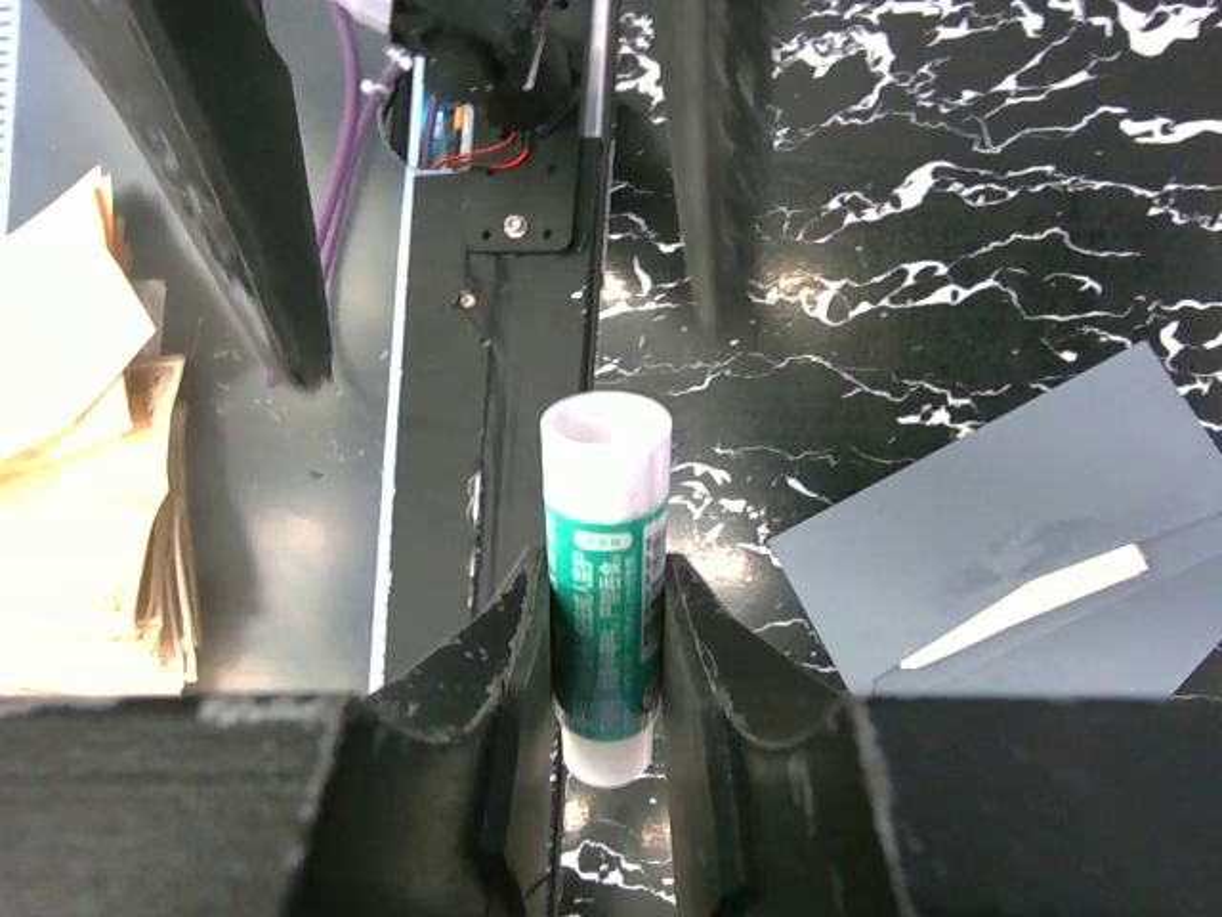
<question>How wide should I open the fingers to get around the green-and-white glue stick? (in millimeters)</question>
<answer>Approx. 17 mm</answer>
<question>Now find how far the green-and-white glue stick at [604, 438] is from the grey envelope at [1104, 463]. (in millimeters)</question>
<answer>Approx. 372 mm</answer>
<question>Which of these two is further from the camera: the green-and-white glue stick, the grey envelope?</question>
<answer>The grey envelope</answer>
